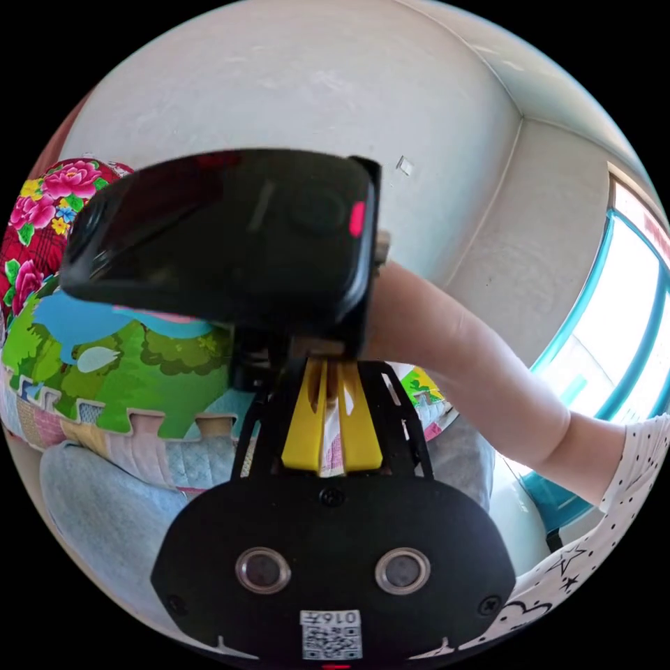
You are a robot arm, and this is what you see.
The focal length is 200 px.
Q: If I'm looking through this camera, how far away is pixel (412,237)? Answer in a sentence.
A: The distance between the lens and pixel (412,237) is 123.8 centimetres.
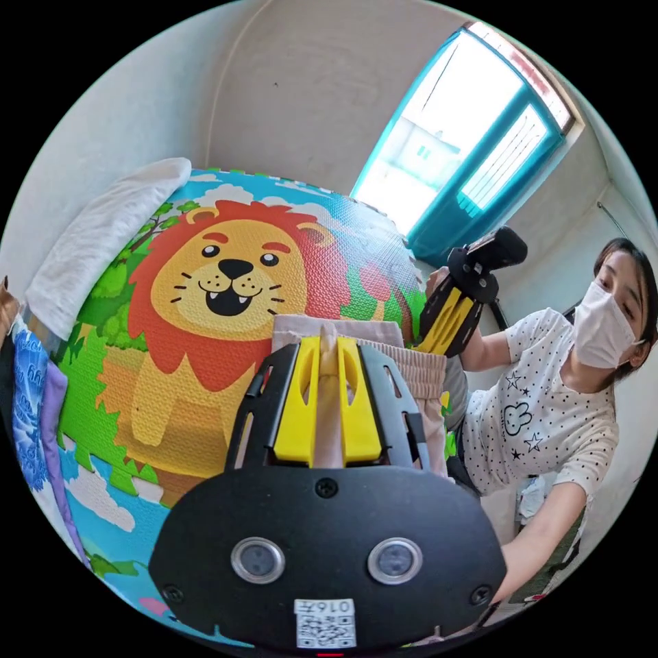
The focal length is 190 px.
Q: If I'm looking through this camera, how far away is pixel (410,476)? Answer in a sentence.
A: The distance between the lens and pixel (410,476) is 4.6 centimetres.
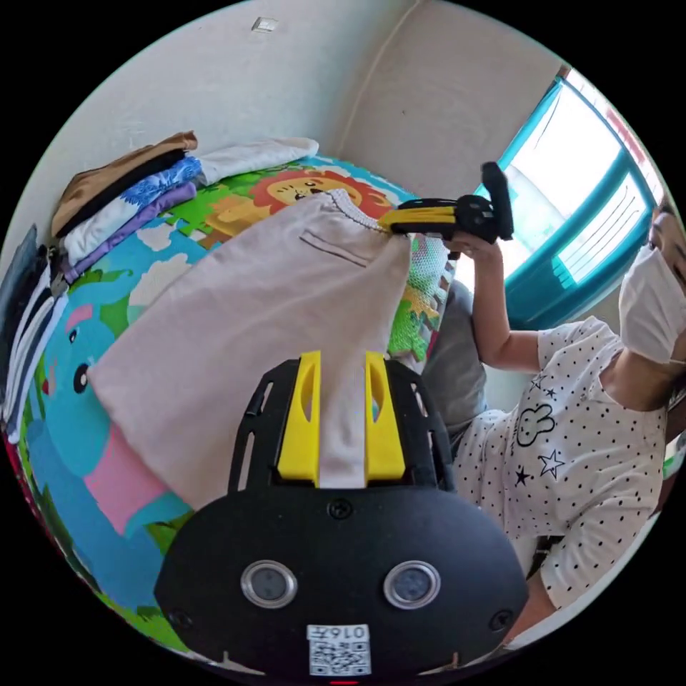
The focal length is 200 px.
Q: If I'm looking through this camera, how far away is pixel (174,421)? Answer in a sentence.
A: The distance between the lens and pixel (174,421) is 13.8 centimetres.
